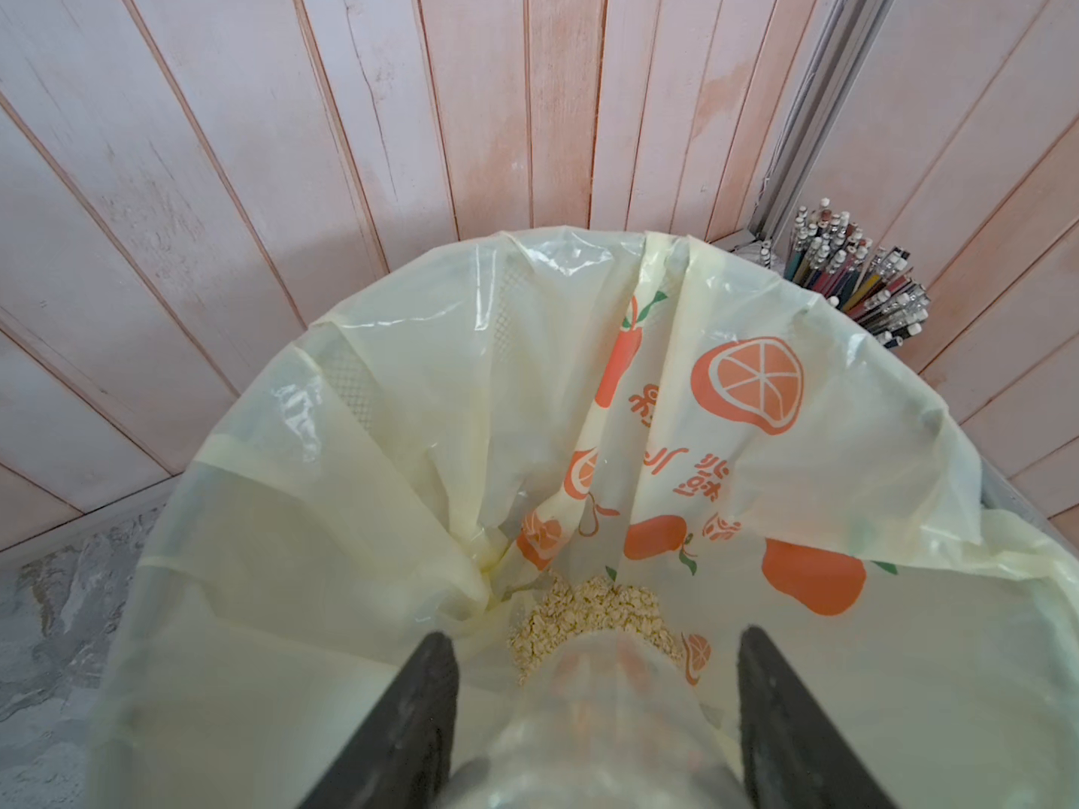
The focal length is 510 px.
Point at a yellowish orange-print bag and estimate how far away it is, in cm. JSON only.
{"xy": [581, 403], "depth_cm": 25.9}
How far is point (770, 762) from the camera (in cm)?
7.3
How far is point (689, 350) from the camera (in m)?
0.23
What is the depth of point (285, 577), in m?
0.16
